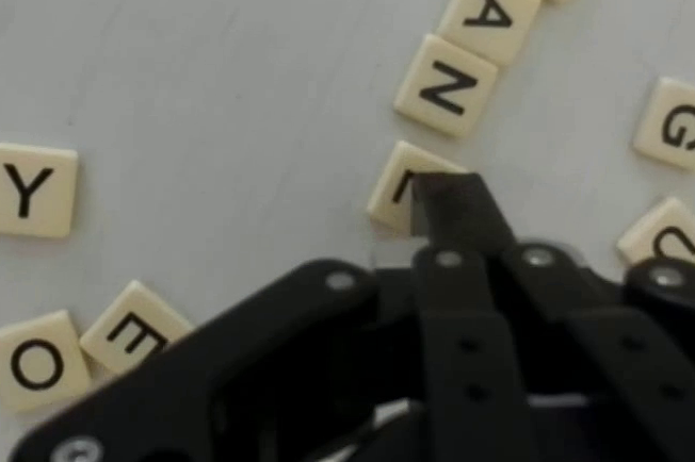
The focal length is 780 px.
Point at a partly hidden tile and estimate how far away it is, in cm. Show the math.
Pixel: (35, 361)
Endpoints: (24, 322), (48, 403)
Apparent size = √((48 − 24)² + (403 − 322)²) = 84 px
True size ≈ 1.9 cm
Distance from the camera = focal length × true size / apparent size = 780 × 1.9 / 84 = 17.6 cm
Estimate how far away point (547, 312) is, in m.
0.11
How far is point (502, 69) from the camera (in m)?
0.18
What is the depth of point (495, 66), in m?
0.18
